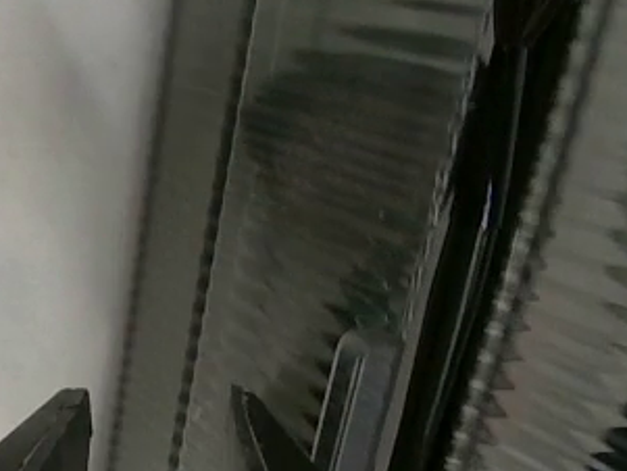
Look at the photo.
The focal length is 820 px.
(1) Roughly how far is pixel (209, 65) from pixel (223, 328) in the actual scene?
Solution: 6.0 centimeters
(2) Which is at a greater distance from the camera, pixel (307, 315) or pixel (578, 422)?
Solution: Pixel (307, 315)
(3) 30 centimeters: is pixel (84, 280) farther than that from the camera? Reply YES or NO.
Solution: NO
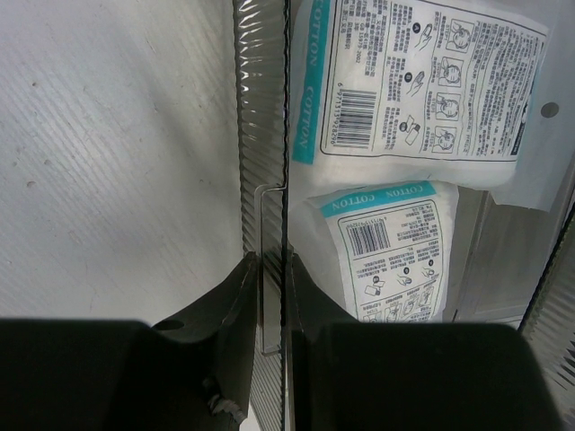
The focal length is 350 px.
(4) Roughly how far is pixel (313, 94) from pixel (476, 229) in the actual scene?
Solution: 16.3 centimeters
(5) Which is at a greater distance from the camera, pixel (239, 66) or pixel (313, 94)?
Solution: Pixel (239, 66)
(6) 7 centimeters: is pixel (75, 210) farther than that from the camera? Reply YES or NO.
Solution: YES
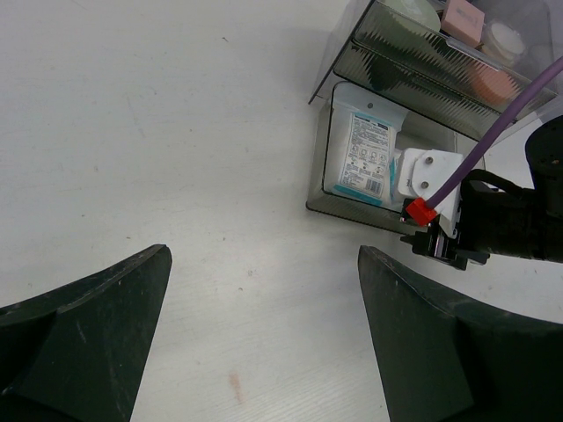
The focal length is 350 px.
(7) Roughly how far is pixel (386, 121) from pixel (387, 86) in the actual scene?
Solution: 4.3 centimeters
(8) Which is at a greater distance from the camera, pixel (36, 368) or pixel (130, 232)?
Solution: Pixel (130, 232)
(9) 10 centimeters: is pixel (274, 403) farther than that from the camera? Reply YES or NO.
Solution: YES
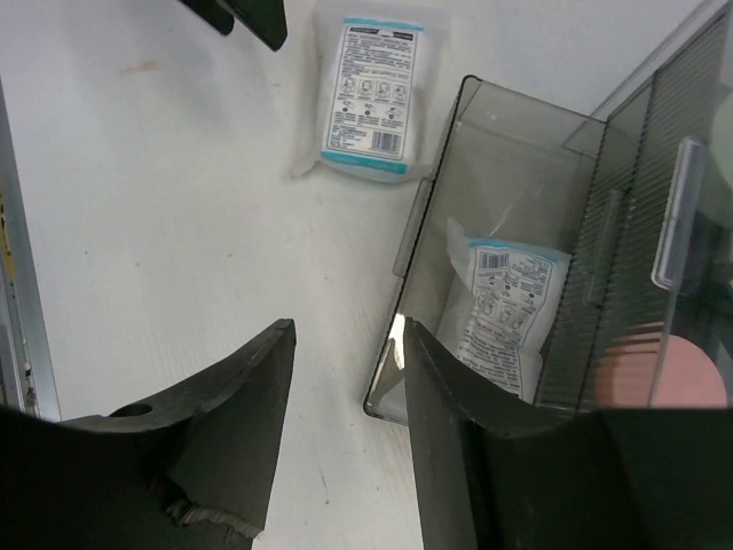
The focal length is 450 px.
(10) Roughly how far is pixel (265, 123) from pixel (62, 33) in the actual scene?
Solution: 17.9 centimeters
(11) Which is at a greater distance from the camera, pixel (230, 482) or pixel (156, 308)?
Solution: Pixel (156, 308)
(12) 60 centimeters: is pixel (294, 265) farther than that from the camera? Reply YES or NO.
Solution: NO
